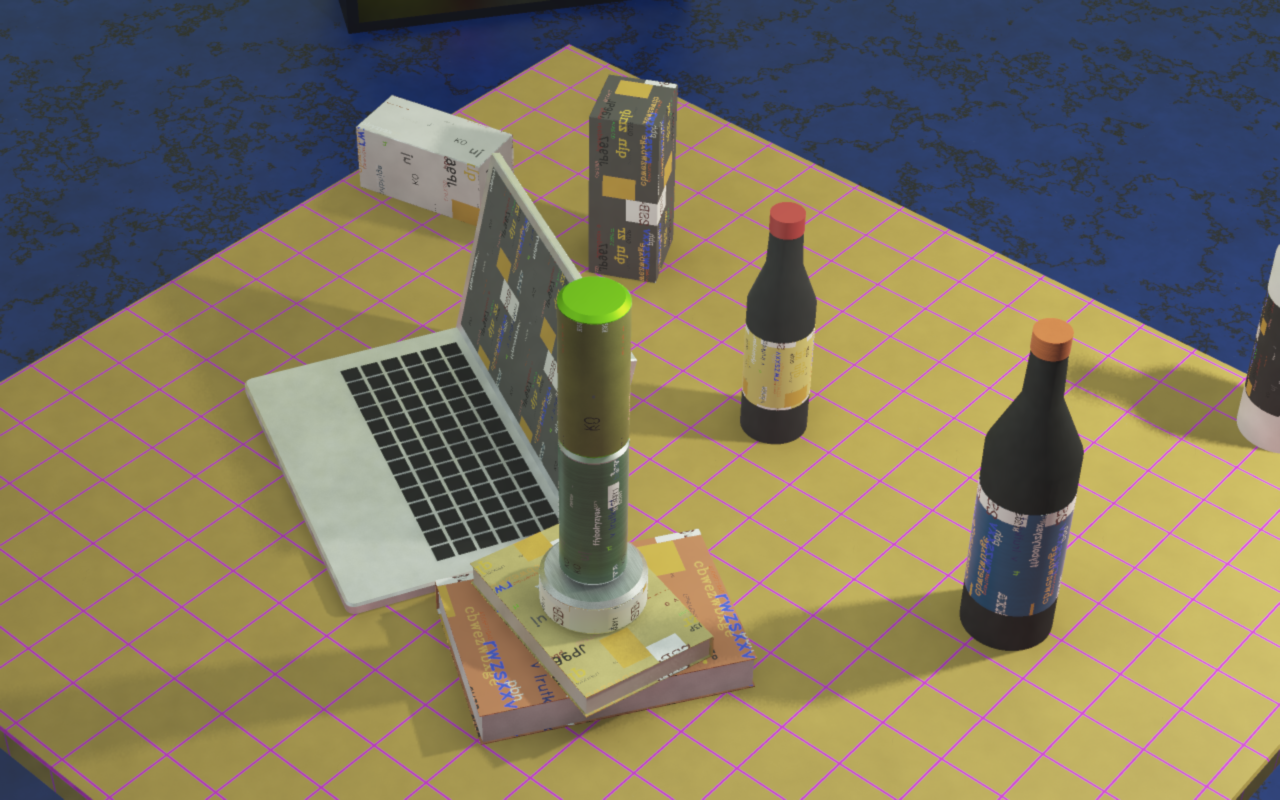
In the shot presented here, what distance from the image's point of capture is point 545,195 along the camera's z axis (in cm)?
238.3

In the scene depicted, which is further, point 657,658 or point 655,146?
point 655,146

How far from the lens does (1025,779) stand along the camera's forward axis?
5.961ft

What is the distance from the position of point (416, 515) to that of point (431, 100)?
5.500 feet

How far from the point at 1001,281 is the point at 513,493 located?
557 mm

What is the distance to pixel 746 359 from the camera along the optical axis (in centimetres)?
206.6

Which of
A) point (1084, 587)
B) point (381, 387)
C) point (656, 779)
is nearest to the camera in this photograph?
point (656, 779)

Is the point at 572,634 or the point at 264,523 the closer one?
the point at 572,634

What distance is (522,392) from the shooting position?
207.6 centimetres

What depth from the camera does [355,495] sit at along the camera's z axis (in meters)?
2.028

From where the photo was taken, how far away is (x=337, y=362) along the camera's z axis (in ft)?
7.092

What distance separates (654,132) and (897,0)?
1.756 m

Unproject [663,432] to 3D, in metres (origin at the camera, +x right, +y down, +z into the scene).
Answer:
(0.021, 0.029, 2.114)

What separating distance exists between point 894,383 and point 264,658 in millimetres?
636

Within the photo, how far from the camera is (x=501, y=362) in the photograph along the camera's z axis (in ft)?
6.933

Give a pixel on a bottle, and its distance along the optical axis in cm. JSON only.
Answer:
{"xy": [779, 335], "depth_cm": 202.4}

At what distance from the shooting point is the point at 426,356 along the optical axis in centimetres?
216.9

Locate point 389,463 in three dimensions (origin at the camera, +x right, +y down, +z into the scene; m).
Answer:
(-0.216, 0.055, 2.058)
